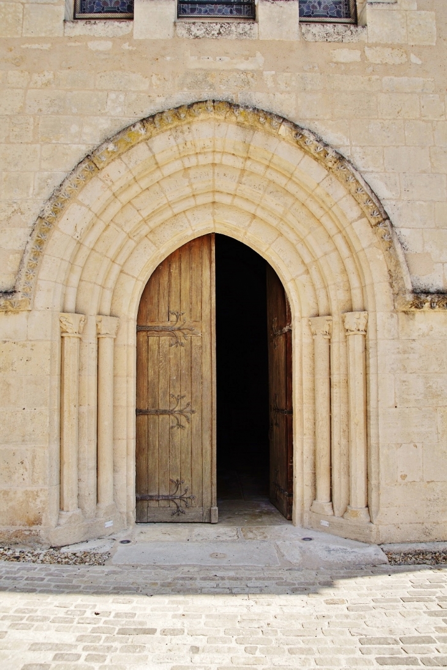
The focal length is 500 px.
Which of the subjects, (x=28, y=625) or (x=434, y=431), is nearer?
(x=28, y=625)

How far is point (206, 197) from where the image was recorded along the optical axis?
187 inches

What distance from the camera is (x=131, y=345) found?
184 inches

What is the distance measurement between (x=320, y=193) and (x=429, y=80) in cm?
140

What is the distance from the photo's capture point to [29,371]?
4.13 m

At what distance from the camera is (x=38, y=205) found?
425 cm

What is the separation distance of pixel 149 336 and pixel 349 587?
2.76 meters

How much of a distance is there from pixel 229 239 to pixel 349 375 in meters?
4.55

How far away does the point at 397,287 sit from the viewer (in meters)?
4.27

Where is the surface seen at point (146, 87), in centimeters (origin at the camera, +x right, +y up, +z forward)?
(-67, 216, 438)

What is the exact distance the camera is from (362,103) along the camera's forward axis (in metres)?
4.44

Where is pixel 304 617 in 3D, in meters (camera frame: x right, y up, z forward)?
(0.49, -1.71, 3.03)

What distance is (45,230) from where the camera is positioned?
13.7 feet

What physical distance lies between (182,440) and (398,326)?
2.26 meters

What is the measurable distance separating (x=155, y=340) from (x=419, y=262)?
252 cm

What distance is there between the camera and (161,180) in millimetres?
4578

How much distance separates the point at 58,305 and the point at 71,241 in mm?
549

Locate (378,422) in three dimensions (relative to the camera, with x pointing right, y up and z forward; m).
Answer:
(1.30, -0.74, 4.24)

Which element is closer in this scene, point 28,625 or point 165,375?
point 28,625

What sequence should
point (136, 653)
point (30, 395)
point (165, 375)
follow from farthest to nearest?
point (165, 375) > point (30, 395) > point (136, 653)

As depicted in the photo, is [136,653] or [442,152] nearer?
[136,653]

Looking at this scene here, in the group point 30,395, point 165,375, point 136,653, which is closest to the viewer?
point 136,653

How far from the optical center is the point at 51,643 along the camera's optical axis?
9.00 ft
